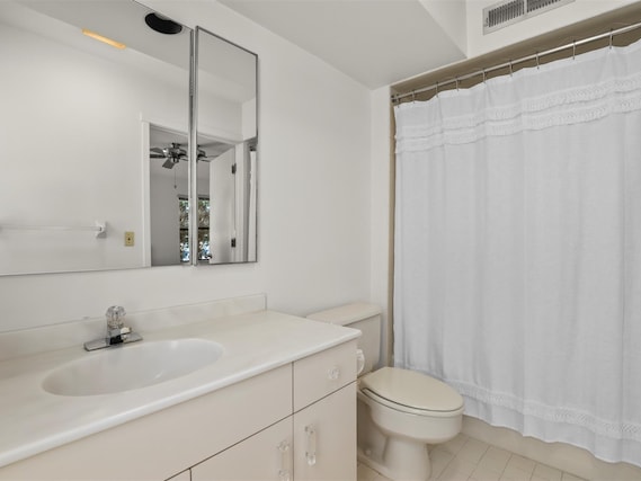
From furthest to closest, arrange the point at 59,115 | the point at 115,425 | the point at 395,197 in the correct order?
the point at 395,197 > the point at 59,115 > the point at 115,425

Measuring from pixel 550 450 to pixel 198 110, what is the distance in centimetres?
238

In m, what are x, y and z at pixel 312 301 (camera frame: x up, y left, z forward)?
(-0.34, 0.04, 1.97)

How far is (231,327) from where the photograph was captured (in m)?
1.37

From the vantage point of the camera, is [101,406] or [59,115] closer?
[101,406]

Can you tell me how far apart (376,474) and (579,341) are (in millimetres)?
1164

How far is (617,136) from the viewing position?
1529mm

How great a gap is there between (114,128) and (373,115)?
5.54ft

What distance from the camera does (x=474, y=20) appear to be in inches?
75.3

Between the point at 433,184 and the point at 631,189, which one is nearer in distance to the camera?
the point at 631,189

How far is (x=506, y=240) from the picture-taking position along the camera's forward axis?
72.6 inches

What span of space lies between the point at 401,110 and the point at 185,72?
1.36 meters

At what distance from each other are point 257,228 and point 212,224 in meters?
0.23

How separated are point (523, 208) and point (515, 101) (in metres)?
0.56

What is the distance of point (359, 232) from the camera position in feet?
7.67

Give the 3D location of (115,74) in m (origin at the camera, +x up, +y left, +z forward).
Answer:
(0.59, 0.73, 1.25)

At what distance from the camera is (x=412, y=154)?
2195mm

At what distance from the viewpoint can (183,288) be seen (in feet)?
4.65

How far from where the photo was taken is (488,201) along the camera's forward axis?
1888 millimetres

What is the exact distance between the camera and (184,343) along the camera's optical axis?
1.21m

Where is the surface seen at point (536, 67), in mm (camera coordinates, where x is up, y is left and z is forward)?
(868, -1084, 1740)

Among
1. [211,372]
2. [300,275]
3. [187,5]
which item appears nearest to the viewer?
[211,372]

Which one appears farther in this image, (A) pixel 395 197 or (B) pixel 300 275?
(A) pixel 395 197
